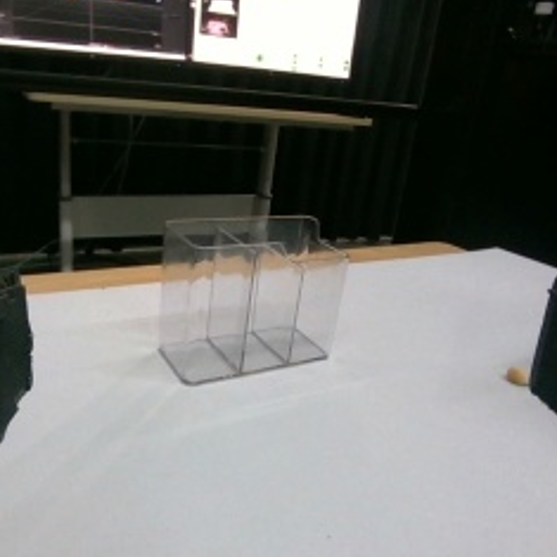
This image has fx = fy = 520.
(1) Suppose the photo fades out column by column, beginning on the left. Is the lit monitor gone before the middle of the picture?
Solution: yes
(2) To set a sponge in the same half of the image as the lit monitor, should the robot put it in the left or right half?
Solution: left
